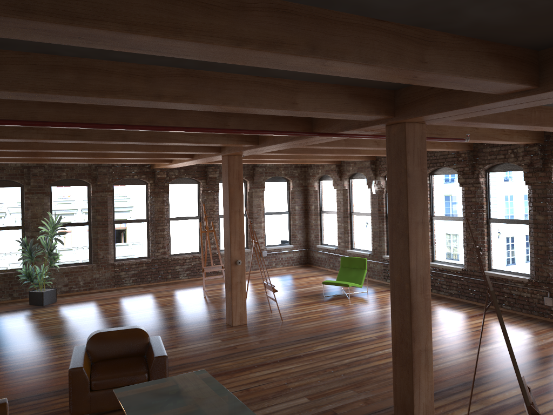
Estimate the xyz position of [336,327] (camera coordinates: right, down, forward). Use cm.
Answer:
(104, 249, 836)

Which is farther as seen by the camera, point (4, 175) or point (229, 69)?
point (4, 175)

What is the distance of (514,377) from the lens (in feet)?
19.7

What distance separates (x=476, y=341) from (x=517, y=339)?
66cm

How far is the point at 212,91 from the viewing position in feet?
12.4

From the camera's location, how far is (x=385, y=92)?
4.66m

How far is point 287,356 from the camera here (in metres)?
6.97

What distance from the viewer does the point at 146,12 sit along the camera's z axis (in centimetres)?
206

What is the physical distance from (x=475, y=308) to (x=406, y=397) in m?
5.22

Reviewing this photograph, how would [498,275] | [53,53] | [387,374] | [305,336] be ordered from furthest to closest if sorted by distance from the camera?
[498,275] > [305,336] > [387,374] > [53,53]

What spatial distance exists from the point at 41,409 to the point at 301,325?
4.39 metres

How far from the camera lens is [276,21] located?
237cm

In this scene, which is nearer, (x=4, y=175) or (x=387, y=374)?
(x=387, y=374)

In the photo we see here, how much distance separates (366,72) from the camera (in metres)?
2.84

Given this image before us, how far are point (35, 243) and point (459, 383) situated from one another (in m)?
9.76

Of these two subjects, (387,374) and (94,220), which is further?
(94,220)

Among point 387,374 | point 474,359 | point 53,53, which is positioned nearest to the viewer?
point 53,53

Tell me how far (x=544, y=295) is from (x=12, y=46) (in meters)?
8.89

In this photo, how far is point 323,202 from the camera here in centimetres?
1468

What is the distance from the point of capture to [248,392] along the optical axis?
5798 millimetres

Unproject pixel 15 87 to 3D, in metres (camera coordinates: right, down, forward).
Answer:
(-1.69, -0.63, 3.10)

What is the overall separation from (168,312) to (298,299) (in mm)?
2817

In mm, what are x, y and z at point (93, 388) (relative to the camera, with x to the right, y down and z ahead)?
(-2016, 2236, 5261)
